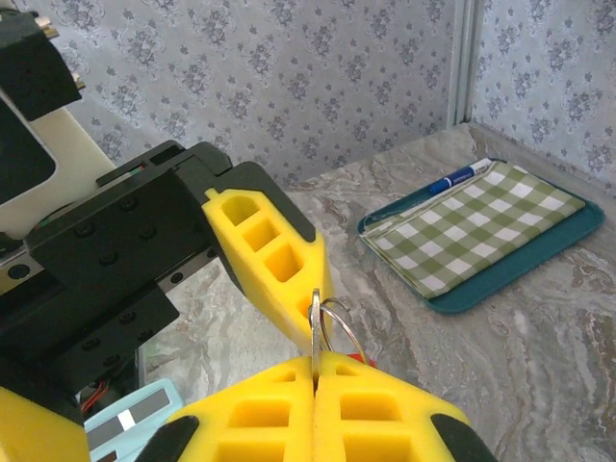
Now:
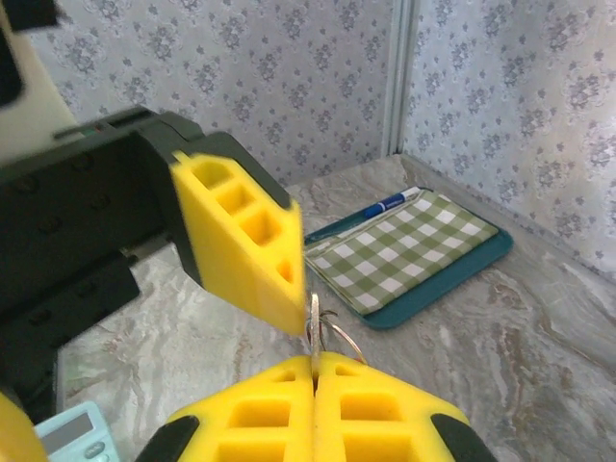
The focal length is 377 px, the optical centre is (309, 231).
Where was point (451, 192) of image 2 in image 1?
[529, 163]
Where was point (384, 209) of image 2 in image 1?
[451, 184]
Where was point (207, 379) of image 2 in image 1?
[271, 360]
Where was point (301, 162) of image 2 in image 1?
[361, 138]
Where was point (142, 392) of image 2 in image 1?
[212, 370]
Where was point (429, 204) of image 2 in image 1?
[502, 177]
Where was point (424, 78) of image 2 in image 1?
[497, 35]
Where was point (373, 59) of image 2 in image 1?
[437, 19]
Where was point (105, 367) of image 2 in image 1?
[178, 345]
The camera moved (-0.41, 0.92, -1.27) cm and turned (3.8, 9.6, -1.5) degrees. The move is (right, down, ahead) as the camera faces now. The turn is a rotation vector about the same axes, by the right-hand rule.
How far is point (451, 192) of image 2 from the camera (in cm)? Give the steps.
Same point in image 1: (529, 163)
Lens distortion: small
Without the rotation = (529, 163) rotated by (-3.8, -9.6, 1.5) degrees = (451, 197)
Disparity in y = 197 − 192 = 5 px, too small to triangulate
Estimated depth ≈ 74.7 cm
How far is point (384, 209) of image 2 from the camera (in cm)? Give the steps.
Same point in image 1: (451, 184)
Lens distortion: small
Without the rotation = (451, 184) rotated by (-3.8, -9.6, 1.5) degrees = (383, 214)
Disparity in y = 214 − 209 = 5 px, too small to triangulate
Estimated depth ≈ 68.4 cm
